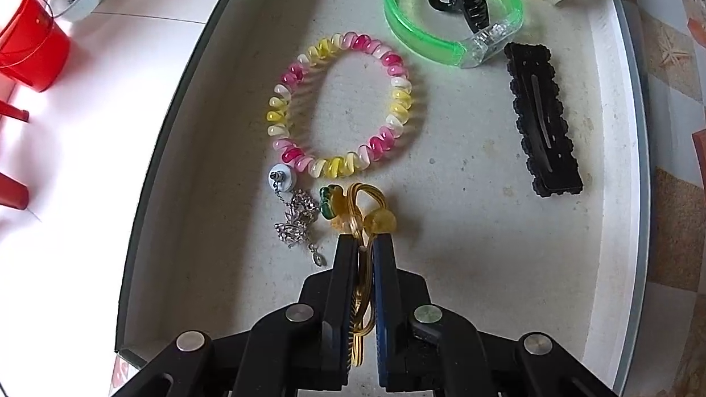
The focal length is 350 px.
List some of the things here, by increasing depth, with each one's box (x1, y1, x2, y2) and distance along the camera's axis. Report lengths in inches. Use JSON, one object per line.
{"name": "black claw clip", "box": [505, 43, 583, 197], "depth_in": 5.8}
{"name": "colorful beaded bracelet", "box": [266, 32, 412, 178], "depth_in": 6.3}

